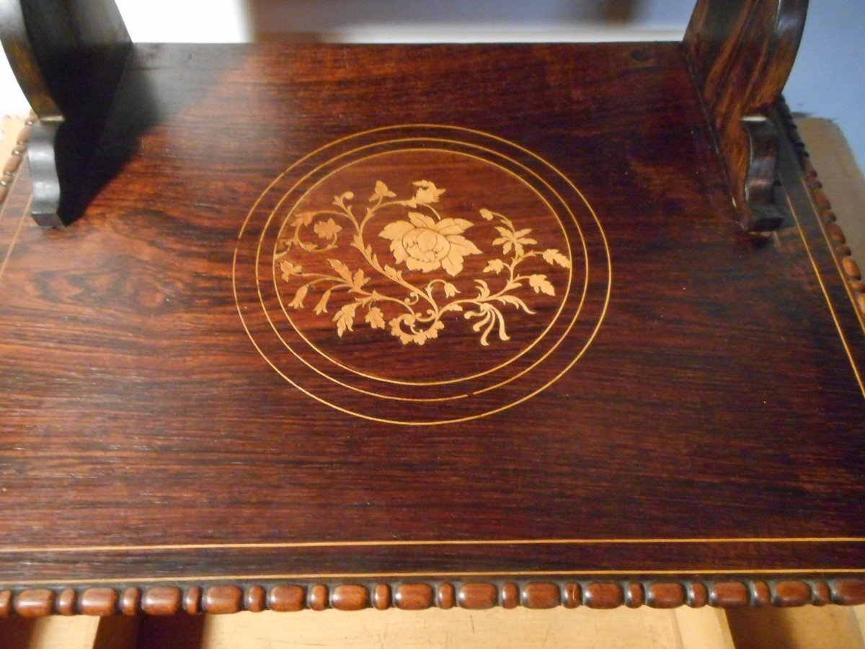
The width across the floral marquetry medallion works out to 9 in.
The floral marquetry medallion is at a depth of 24 in.
